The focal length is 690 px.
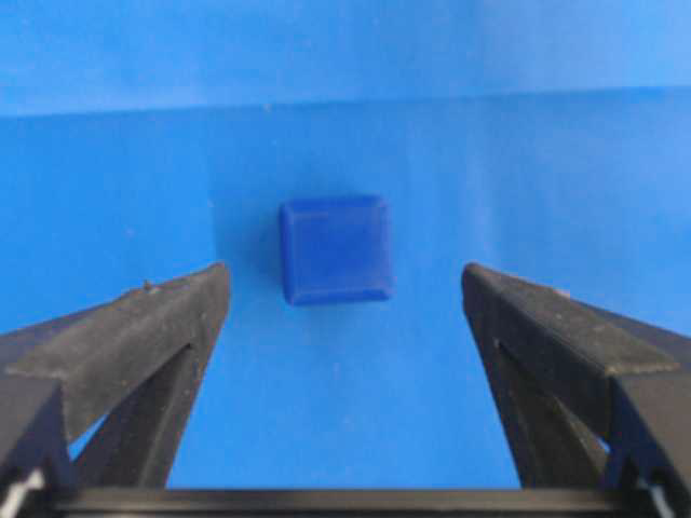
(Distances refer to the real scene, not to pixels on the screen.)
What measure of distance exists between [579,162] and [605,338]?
7.97 inches

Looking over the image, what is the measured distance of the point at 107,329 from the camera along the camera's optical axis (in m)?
0.112

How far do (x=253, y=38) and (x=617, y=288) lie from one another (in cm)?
18.8

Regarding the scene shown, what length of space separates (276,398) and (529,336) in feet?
0.620

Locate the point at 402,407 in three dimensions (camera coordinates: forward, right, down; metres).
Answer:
(0.295, 0.029, 0.066)

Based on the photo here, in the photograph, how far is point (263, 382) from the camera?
0.961 feet

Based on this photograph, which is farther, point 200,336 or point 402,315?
point 402,315

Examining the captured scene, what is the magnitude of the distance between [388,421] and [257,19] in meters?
0.178

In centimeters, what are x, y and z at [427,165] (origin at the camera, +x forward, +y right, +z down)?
(29.0, 3.9, -3.7)

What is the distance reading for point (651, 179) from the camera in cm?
29.3

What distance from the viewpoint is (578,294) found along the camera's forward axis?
296 mm

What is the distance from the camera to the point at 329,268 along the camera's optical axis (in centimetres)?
24.8

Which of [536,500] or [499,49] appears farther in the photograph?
[499,49]

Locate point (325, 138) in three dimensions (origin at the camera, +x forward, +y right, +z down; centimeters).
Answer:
(28.8, -0.3, -4.9)

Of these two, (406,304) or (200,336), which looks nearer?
(200,336)

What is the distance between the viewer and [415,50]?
0.940 ft

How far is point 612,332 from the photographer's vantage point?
0.357 feet

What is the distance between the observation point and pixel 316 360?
11.55 inches

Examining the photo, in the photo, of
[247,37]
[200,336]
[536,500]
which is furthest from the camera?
[247,37]

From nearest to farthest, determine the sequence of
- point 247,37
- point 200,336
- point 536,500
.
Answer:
1. point 536,500
2. point 200,336
3. point 247,37

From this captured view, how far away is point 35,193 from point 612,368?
25.5 cm

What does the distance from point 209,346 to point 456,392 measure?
168mm

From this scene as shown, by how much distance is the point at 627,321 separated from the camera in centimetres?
11.6
